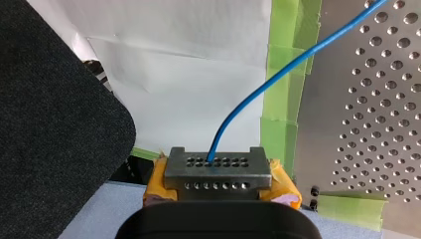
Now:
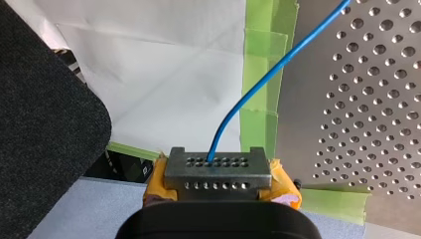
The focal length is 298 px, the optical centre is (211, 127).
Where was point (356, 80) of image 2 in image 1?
[374, 93]
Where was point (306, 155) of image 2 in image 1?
[324, 163]
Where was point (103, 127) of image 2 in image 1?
[128, 134]
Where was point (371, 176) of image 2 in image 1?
[388, 184]
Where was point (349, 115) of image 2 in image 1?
[366, 125]
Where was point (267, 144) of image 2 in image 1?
[287, 152]
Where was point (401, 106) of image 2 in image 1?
[418, 117]
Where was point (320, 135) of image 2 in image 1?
[338, 144]
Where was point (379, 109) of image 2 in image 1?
[396, 120]
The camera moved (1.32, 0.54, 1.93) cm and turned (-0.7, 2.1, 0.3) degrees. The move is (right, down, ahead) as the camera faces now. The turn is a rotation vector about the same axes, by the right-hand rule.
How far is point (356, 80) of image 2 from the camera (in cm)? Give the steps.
Match in image 1: (374, 93)
Lens distortion: small
With the camera's turn undone = (374, 93) rotated by (0.7, -2.1, -0.3) degrees = (360, 89)
Shift in y = 89 - 80 = 9 px, too small to triangulate
Estimated depth ~ 26.6 cm
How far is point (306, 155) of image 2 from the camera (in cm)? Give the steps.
Match in image 1: (324, 163)
Lens distortion: small
With the camera's turn undone = (324, 163) rotated by (0.7, -2.1, -0.3) degrees = (312, 158)
Shift in x = 312 - 306 = 6 px, too small to triangulate
Estimated depth ~ 34.8 cm
